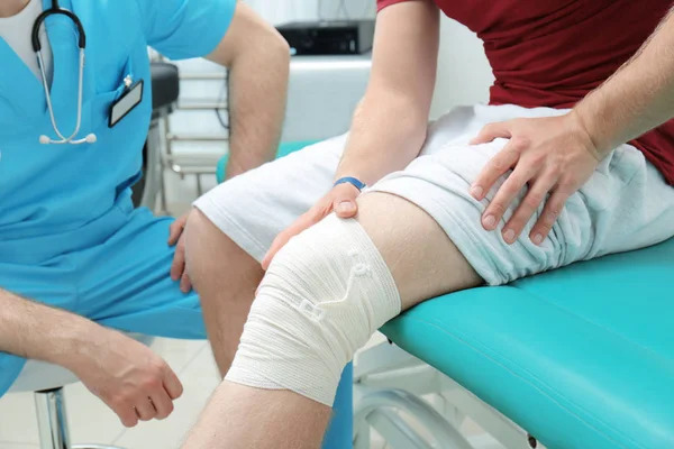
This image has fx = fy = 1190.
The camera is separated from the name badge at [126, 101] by 1561 millimeters.
